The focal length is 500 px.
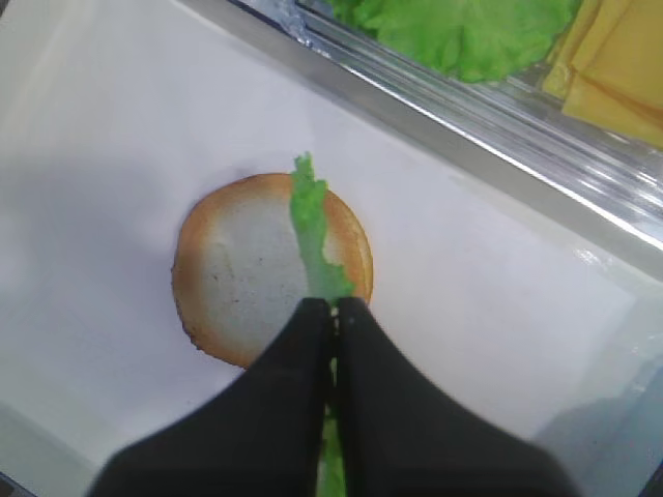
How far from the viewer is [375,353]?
0.294ft

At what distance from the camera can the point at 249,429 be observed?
0.208 feet

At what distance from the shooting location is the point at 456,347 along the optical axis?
0.807ft

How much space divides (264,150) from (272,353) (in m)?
0.177

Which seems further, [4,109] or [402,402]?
[4,109]

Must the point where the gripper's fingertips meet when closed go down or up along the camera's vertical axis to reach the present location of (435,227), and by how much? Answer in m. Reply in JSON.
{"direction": "up", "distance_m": 0.028}

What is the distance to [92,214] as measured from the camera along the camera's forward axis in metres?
0.263

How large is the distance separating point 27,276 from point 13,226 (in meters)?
0.028

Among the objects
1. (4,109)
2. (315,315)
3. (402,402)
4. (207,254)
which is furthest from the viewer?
(4,109)

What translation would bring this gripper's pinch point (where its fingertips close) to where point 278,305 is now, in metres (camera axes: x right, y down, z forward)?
(-0.026, 0.009, 0.113)

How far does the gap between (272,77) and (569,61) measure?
0.134m

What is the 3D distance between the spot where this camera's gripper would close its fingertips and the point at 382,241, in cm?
13.0

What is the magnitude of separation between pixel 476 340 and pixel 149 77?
0.685ft

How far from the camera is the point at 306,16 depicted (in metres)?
0.186

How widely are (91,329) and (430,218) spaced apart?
0.600 ft

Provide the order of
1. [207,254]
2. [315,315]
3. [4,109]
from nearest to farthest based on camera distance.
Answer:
1. [315,315]
2. [207,254]
3. [4,109]

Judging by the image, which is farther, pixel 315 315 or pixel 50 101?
pixel 50 101

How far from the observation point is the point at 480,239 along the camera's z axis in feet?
0.799

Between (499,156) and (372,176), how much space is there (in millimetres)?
61

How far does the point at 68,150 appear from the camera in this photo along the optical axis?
0.865 ft

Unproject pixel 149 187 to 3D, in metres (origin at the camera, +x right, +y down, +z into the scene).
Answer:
(-0.094, -0.023, 0.260)

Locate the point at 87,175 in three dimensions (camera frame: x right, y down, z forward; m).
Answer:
(-0.127, -0.030, 0.263)

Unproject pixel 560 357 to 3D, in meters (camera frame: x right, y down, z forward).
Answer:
(0.107, 0.059, 0.241)

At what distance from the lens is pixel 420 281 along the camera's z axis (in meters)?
0.247

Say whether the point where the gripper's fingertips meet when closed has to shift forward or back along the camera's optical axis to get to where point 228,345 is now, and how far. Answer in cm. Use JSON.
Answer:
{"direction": "forward", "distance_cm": 11.5}

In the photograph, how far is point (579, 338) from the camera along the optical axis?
240mm
